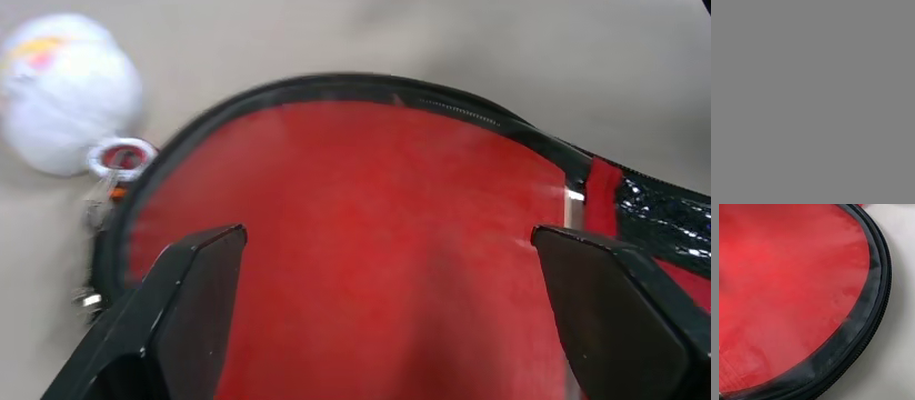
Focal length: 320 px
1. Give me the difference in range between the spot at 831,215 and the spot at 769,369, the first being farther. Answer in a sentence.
The camera's distance to the spot at 831,215 is greater than its distance to the spot at 769,369 by 4.4 cm.
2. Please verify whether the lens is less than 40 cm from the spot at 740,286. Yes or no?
yes
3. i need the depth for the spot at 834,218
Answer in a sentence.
The spot at 834,218 appears at a camera distance of 21.1 cm.
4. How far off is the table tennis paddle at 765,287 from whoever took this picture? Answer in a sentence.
The estimated depth of the table tennis paddle at 765,287 from the camera is 19.1 cm.
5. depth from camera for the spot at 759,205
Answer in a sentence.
The spot at 759,205 is at a depth of 21.6 cm.
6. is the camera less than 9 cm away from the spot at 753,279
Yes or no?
no
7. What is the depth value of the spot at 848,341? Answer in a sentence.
The estimated depth of the spot at 848,341 from the camera is 17.3 cm.
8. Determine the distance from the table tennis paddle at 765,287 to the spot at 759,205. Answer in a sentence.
Measured point to point, the table tennis paddle at 765,287 and the spot at 759,205 are 6.4 cm apart.
